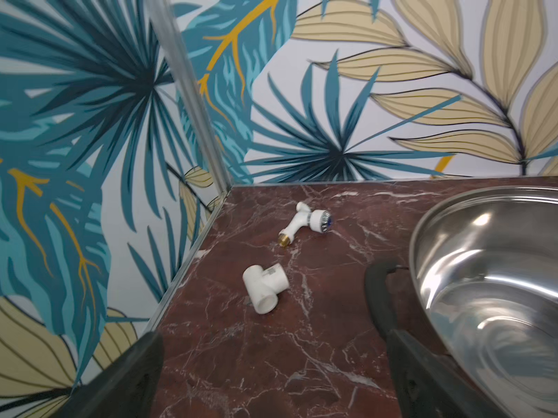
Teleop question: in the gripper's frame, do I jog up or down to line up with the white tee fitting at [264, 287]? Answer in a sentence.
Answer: It's down in the gripper's frame.
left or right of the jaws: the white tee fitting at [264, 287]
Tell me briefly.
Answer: From what I can see, left.
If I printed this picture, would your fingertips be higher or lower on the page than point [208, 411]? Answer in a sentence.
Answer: The fingertips are higher in the picture.
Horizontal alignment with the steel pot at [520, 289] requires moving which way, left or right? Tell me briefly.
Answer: My answer: right.
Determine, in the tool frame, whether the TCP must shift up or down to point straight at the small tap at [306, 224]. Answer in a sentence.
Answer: Shift down.
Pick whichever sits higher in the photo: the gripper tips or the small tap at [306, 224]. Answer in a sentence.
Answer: In the photo, the small tap at [306, 224] appears higher than the gripper tips.
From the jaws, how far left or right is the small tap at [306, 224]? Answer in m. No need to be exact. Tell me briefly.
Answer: 0.06 meters to the right, approximately.
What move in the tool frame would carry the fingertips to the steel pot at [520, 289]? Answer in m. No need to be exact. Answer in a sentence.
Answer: It's 0.31 meters to the right, 0.13 meters down and 0.16 meters forward in the gripper's frame.
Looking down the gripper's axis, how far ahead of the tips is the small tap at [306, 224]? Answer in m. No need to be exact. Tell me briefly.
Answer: Close to 0.31 meters.
